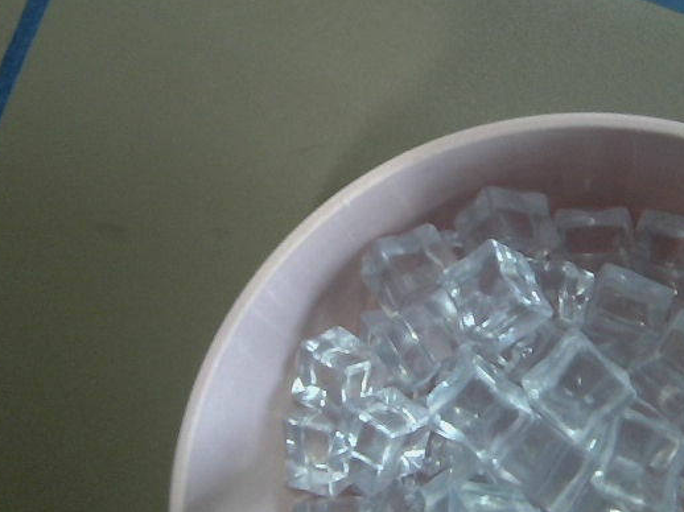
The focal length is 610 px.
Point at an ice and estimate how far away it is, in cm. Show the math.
Position in the image: (575, 387)
Edge pixels: (546, 357), (608, 418)
Apparent size = sqrt((608 - 546)^2 + (418 - 357)^2) = 87 px
True size: about 2.5 cm
Depth = focal length * true size / apparent size = 610 * 2.5 / 87 = 17.5 cm
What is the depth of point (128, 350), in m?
0.26
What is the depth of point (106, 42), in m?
0.26
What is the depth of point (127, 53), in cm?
26.0
